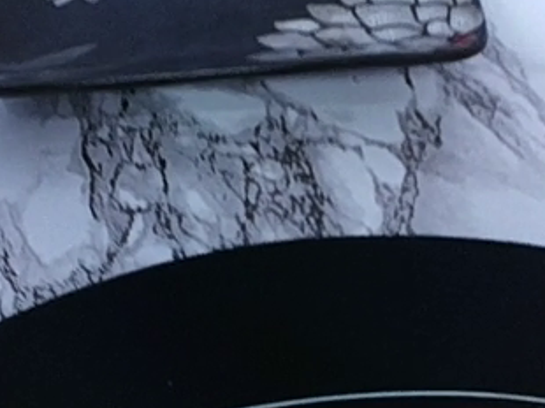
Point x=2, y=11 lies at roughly 22.0cm from the camera.
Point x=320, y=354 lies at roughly 15.1cm from the camera.
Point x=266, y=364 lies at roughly 15.0cm from the camera.
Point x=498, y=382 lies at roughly 14.3cm from the camera.
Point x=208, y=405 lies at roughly 14.5cm from the camera.
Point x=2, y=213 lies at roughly 18.5cm from the camera.
